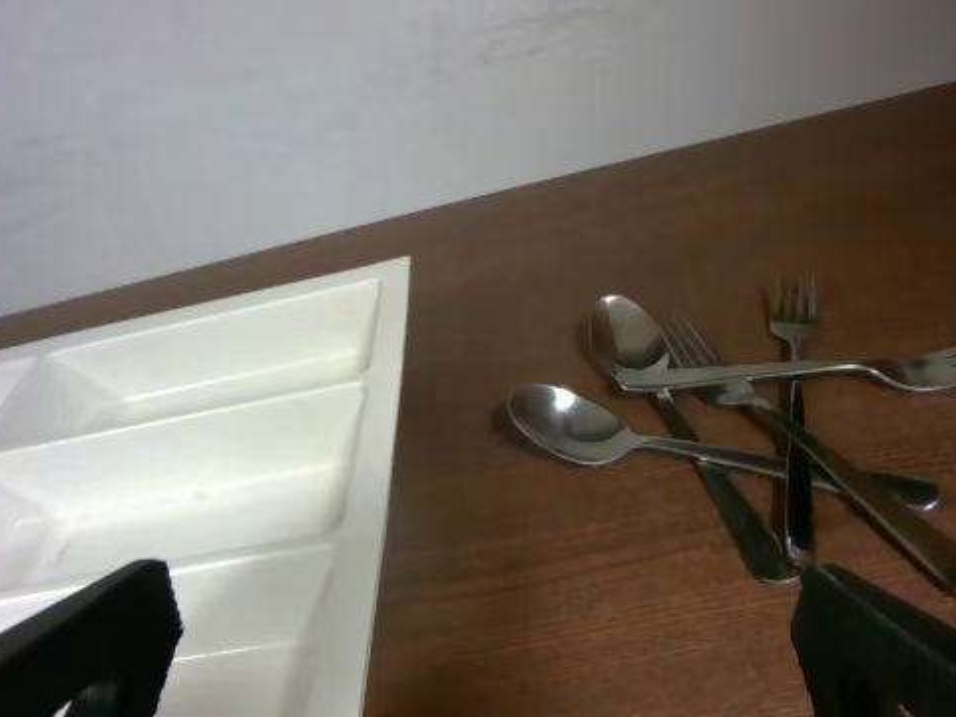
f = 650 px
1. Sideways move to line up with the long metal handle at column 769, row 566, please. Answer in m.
right: 0.115 m
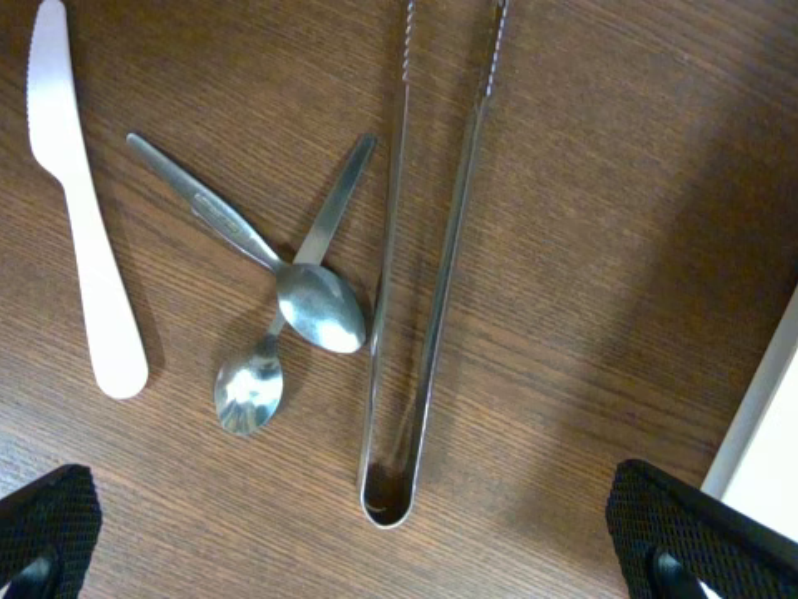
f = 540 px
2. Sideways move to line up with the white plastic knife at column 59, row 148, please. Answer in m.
left: 0.126 m
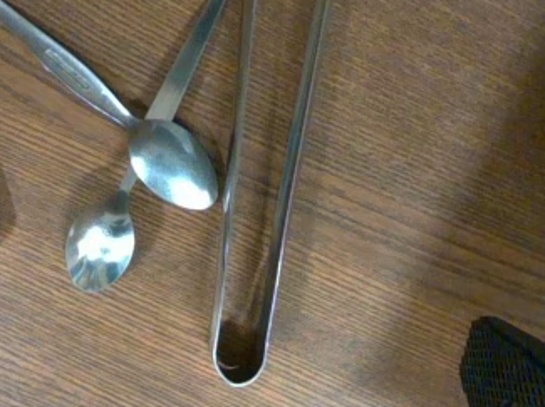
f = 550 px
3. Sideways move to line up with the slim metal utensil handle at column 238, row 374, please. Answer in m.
right: 0.013 m
